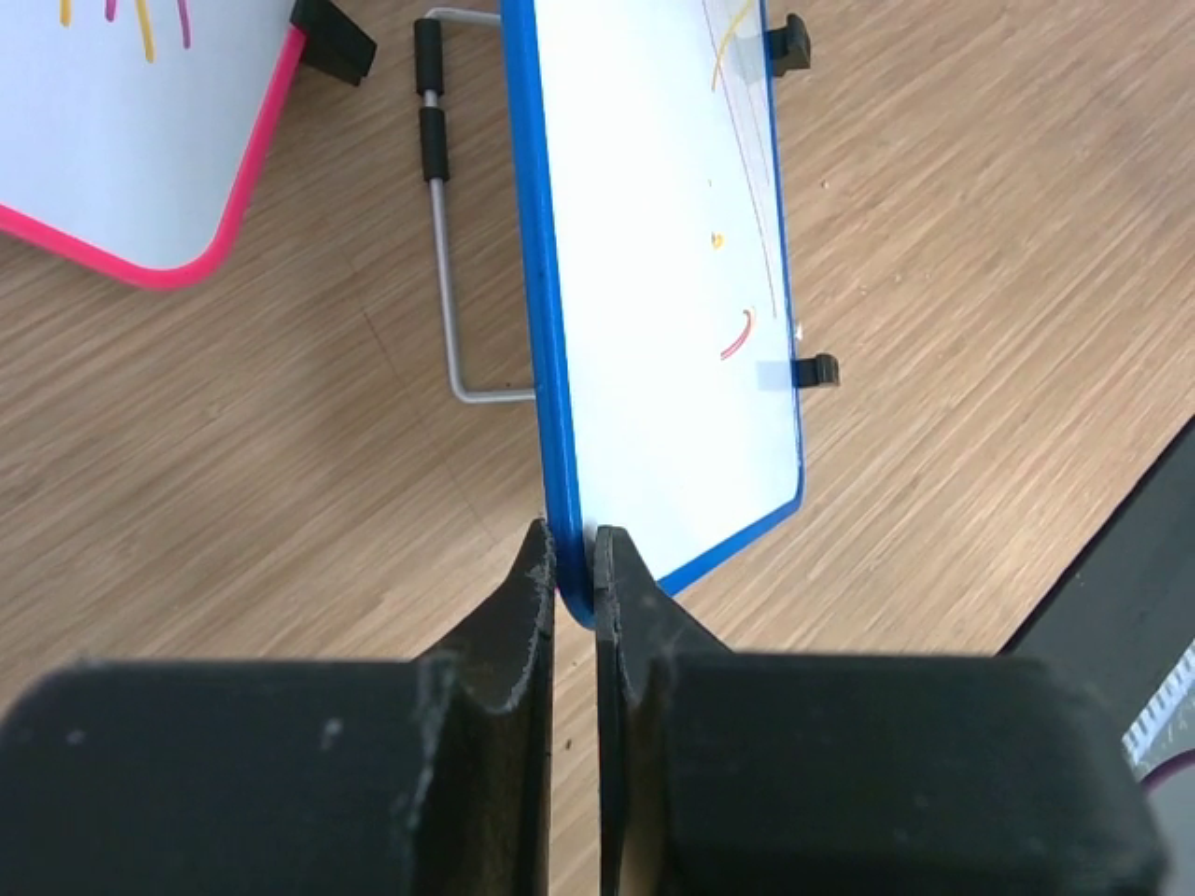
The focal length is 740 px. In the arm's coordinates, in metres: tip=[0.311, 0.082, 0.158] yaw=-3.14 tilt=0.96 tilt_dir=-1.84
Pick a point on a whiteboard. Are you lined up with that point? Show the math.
Whiteboard: at (131, 98)
Going straight down, the gripper lands at: (451, 511)
Offset right in the picture ≈ -0.101 m
Offset up in the picture ≈ 0.120 m
Picture right, in the arm's axes = (cos(yaw), sin(yaw)) = (cos(-3.14), sin(-3.14)) = (-1.000, -0.002)
Picture up, in the arm's axes = (-sin(yaw), cos(yaw)) = (0.002, -1.000)
Move = offset right × picture right + offset up × picture up = -0.101 × (-1.000, -0.002) + 0.120 × (0.002, -1.000) = (0.101, -0.120) m
New position = tip + move = (0.311, 0.082) + (0.101, -0.120) = (0.412, -0.038) m
Length of the move = √(0.101² + (-0.120)²) = 0.157 m
Lined up (within 0.02 m)? 0.157 ≥ 0.02, so no
